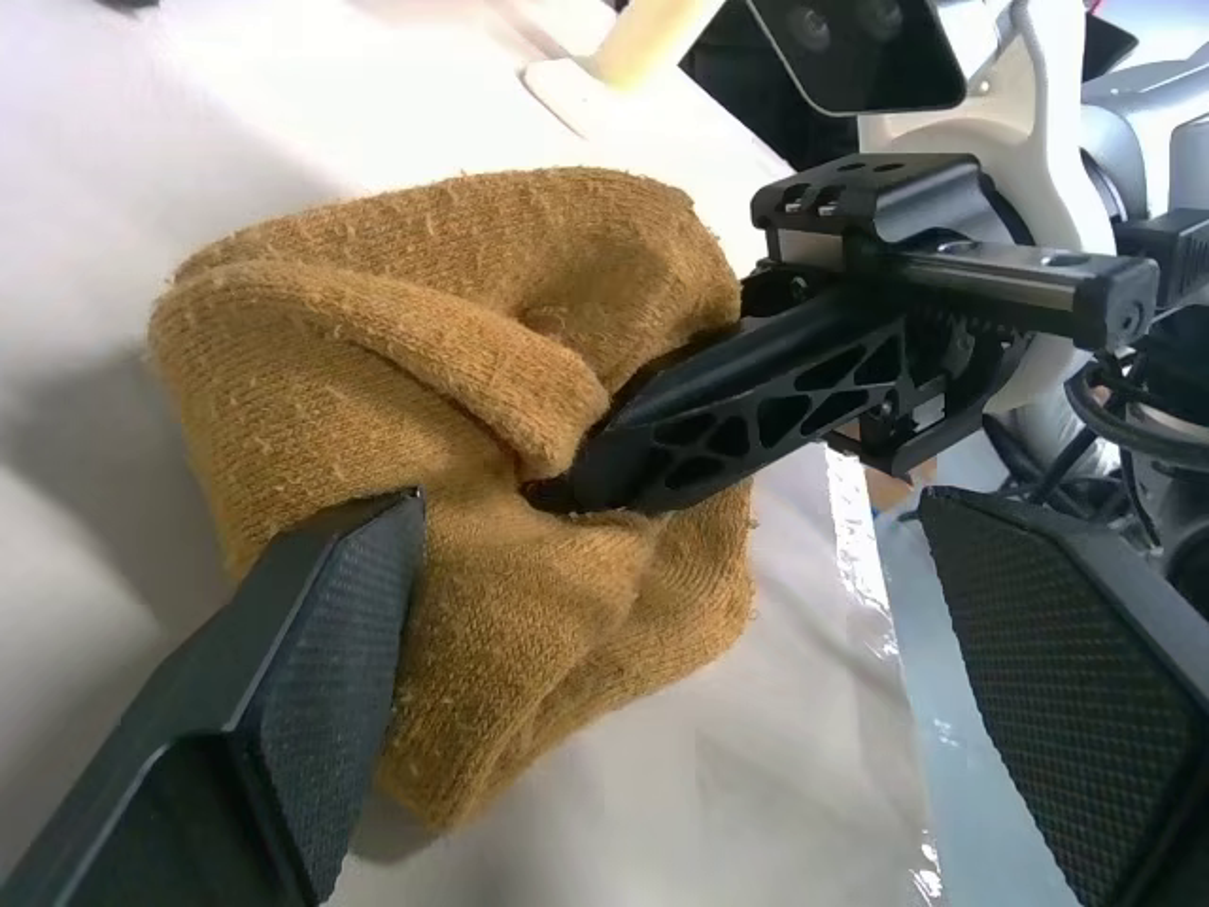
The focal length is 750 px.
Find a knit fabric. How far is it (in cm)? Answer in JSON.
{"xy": [435, 339], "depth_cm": 9.5}
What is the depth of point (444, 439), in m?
0.101
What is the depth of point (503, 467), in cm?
10.8
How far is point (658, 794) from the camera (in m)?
0.125
